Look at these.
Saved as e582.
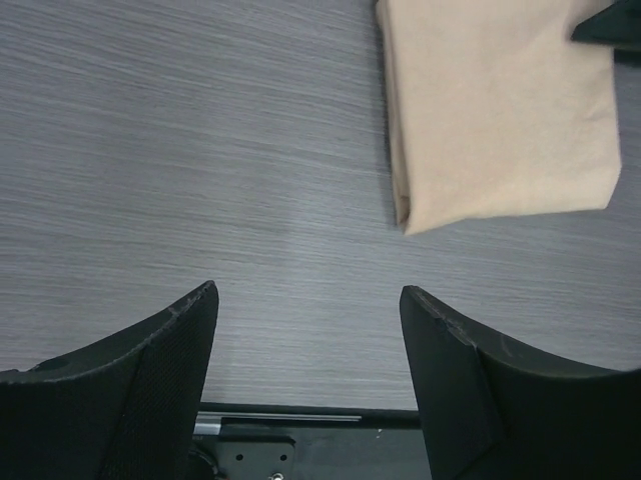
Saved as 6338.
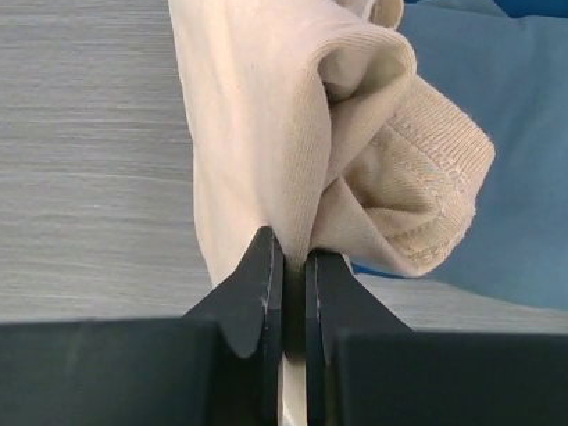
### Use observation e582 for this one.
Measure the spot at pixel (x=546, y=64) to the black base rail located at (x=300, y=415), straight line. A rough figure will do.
0.38 meters

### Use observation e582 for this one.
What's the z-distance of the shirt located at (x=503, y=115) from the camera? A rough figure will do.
0.33 meters

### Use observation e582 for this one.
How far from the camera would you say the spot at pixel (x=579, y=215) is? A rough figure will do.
0.40 meters

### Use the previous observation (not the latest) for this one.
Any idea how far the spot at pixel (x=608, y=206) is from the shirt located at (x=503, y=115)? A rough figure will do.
0.18 meters

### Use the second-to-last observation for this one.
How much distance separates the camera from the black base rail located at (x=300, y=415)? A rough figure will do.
0.37 meters

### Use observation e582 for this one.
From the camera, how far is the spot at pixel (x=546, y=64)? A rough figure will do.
0.33 meters

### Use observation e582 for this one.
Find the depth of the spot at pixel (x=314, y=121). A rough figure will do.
0.33 meters

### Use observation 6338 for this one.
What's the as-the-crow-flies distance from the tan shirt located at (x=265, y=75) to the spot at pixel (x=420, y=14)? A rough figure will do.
0.28 meters

